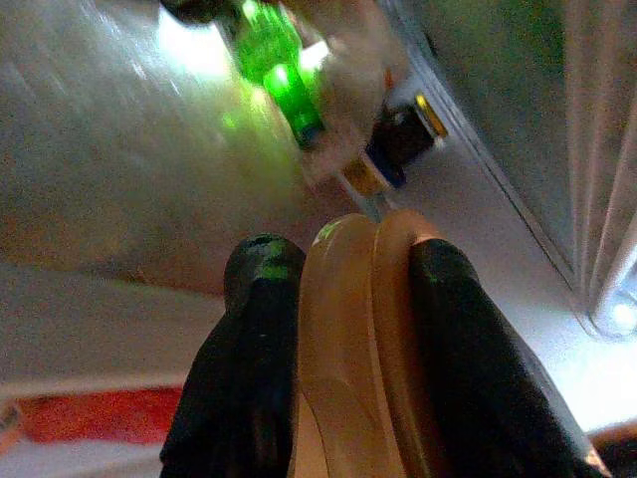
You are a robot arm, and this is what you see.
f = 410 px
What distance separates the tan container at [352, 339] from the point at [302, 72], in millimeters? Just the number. 351
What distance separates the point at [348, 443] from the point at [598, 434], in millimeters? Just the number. 461
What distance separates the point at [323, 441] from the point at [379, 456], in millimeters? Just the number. 11
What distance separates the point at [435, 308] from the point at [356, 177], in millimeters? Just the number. 438
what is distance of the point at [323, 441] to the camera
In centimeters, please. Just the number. 7.2
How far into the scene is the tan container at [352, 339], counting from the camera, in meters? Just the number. 0.074
